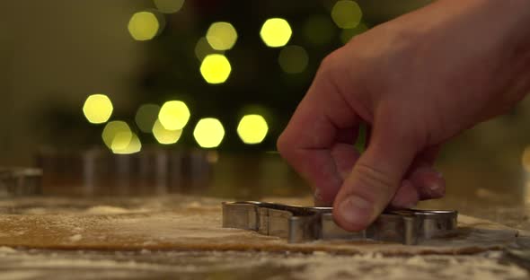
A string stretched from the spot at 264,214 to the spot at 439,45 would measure 11.3cm.
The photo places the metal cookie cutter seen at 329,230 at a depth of 56.7cm.
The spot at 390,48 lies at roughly 55.1cm from the camera.
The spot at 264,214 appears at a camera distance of 59.3cm.
